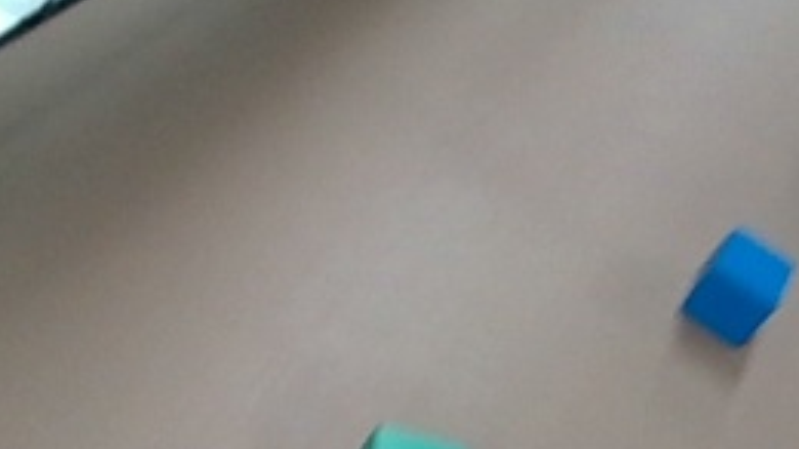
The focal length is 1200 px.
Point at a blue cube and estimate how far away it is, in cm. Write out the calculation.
Location: (739, 293)
Edge pixels: (710, 332), (766, 248)
Apparent span = sqrt((766 - 710)^2 + (332 - 248)^2) = 101 px
Physical span: about 6.9 cm
Depth = focal length * physical span / apparent span = 1200 * 6.9 / 101 = 82.0 cm
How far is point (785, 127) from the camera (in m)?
1.012
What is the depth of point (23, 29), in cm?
71.4
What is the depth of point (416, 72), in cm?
84.3
